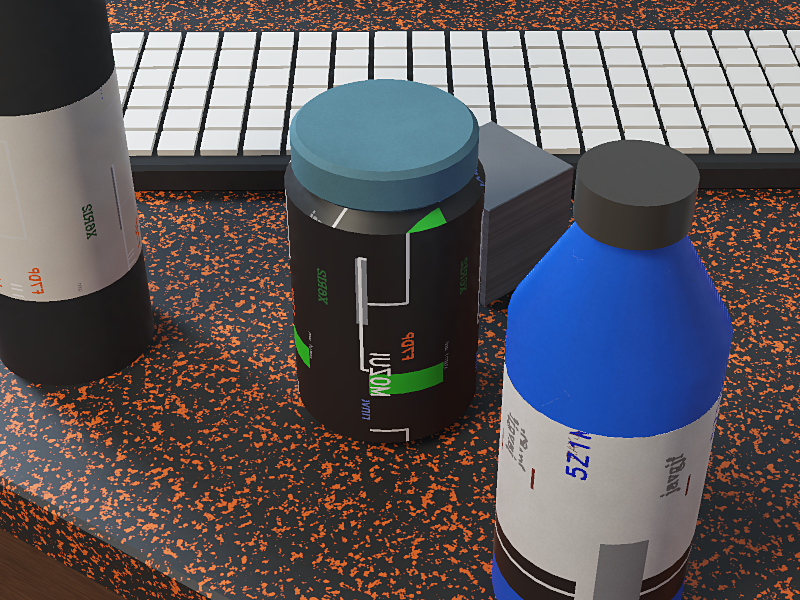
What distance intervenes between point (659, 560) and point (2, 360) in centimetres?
26.2

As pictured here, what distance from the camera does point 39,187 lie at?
446mm

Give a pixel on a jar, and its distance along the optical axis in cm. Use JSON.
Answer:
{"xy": [385, 257], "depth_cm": 41.8}

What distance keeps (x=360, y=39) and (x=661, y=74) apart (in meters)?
0.150

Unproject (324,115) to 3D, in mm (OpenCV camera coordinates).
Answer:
(-24, -59, 429)

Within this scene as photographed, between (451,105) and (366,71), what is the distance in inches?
8.85

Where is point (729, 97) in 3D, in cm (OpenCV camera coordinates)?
(15.4, -9.5, 63.1)

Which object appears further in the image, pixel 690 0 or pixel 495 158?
pixel 690 0

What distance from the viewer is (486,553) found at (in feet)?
1.431

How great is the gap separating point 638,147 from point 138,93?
1.152ft

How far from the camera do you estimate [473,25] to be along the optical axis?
0.725 m

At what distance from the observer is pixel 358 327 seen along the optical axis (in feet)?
1.433

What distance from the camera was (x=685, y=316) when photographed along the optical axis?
1.111ft

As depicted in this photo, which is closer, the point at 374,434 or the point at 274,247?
the point at 374,434

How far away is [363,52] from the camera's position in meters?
0.666

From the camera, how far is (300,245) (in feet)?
1.420

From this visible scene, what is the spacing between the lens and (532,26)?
72.4cm

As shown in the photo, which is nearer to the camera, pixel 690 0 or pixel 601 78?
pixel 601 78
